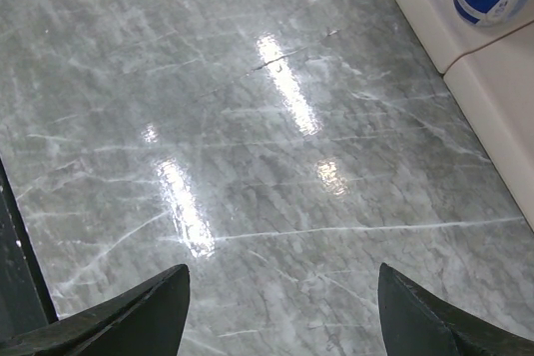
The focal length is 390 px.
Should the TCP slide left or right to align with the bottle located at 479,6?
Right

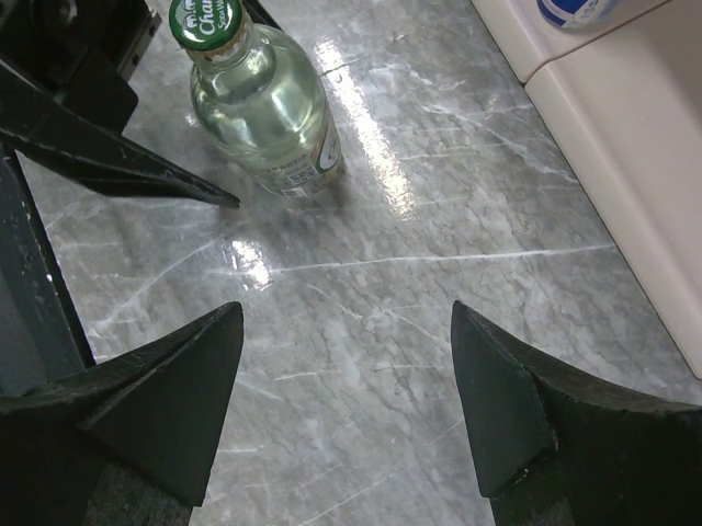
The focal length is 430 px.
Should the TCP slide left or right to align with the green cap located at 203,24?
Left

